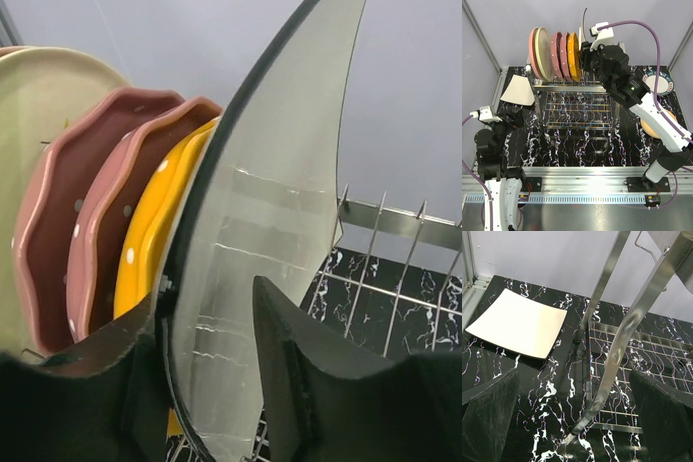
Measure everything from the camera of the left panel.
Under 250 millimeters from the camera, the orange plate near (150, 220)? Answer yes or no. Yes
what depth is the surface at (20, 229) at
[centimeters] Approx. 18.1 centimeters
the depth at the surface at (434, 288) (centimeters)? Approx. 68.1 centimeters
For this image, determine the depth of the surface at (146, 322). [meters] Approx. 0.097 meters
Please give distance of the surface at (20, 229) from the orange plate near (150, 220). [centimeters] Approx. 6.6 centimeters
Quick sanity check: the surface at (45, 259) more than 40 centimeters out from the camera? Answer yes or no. No
